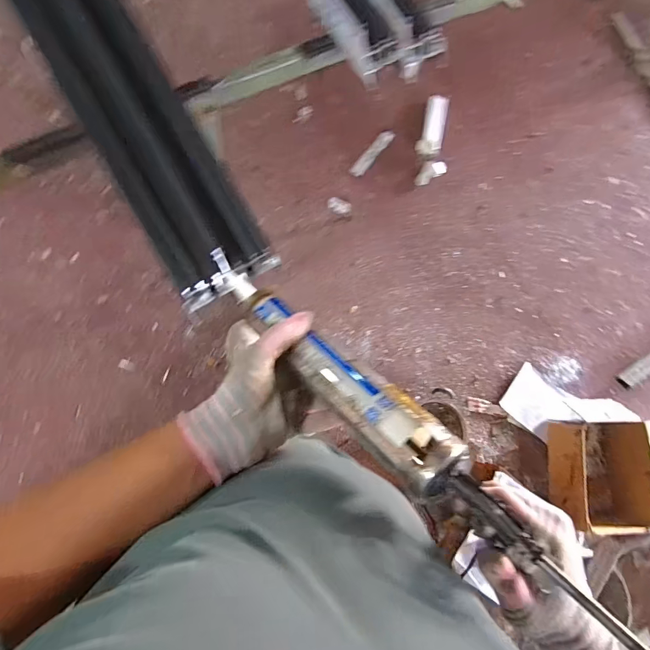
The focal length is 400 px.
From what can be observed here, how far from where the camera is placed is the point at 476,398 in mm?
1555

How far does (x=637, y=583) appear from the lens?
1.58m

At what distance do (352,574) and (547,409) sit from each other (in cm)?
163.6

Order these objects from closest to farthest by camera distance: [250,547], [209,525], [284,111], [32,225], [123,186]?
[250,547] < [209,525] < [123,186] < [32,225] < [284,111]

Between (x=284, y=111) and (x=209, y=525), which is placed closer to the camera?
(x=209, y=525)

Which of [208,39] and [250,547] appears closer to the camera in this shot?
[250,547]

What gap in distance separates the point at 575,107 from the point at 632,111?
230 millimetres

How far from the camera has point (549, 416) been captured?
159.1 centimetres

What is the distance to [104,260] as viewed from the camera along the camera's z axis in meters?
1.38

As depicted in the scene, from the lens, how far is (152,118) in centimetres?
53.0

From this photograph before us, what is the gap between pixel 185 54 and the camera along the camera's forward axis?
1.52 meters

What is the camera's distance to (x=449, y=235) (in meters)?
1.62

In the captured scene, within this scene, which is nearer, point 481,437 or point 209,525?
point 209,525

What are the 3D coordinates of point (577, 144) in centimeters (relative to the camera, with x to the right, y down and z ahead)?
(116.4, -83.2, 185.9)

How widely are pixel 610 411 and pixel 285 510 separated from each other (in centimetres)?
158.7

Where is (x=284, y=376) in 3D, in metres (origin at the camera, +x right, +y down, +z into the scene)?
(-0.039, 0.049, 0.380)

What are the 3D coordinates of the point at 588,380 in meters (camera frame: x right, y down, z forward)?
(1.080, 0.226, 1.650)

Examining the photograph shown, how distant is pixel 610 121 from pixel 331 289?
4.819ft

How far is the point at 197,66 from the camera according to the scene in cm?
155.4

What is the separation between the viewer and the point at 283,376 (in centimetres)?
38.0

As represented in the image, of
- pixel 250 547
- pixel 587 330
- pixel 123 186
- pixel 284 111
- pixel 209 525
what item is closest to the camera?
pixel 250 547

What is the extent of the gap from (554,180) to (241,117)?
127.6 centimetres

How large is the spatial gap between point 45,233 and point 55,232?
29mm
